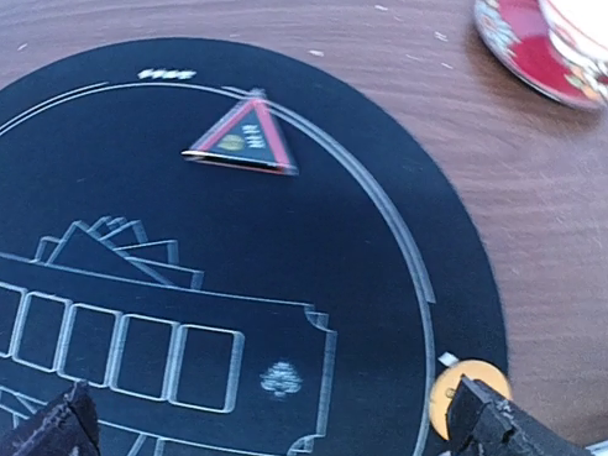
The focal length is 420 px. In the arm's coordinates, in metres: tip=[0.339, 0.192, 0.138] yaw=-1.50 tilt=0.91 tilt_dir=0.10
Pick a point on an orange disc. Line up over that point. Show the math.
Orange disc: at (464, 368)
Where the gripper would land: (287, 406)
Error right in the picture ~ 0.099 m
Error up in the picture ~ 0.012 m
Picture right, in the arm's axes = (cos(yaw), sin(yaw)) = (cos(-1.50), sin(-1.50)) = (0.071, -0.997)
Picture up, in the arm's axes = (-sin(yaw), cos(yaw)) = (0.997, 0.071)
Move = error right * picture right + error up * picture up = 0.099 * (0.071, -0.997) + 0.012 * (0.997, 0.071) = (0.019, -0.098) m
New position = tip + move = (0.339, 0.192) + (0.019, -0.098) = (0.358, 0.094) m
Length of the move = sqrt(0.019**2 + (-0.098)**2) = 0.100 m
Lined up already (within 0.02 m)? 0.100 >= 0.02, so no
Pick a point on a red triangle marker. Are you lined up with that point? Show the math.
Red triangle marker: at (246, 140)
Where the gripper would land: (287, 406)
Error right in the picture ~ -0.023 m
Error up in the picture ~ 0.161 m
Picture right, in the arm's axes = (cos(yaw), sin(yaw)) = (cos(-1.50), sin(-1.50)) = (0.071, -0.997)
Picture up, in the arm's axes = (-sin(yaw), cos(yaw)) = (0.997, 0.071)
Move = error right * picture right + error up * picture up = -0.023 * (0.071, -0.997) + 0.161 * (0.997, 0.071) = (0.159, 0.034) m
New position = tip + move = (0.339, 0.192) + (0.159, 0.034) = (0.498, 0.226) m
Length of the move = sqrt(0.159**2 + 0.034**2) = 0.163 m
Lined up (within 0.02 m)? 0.163 >= 0.02, so no
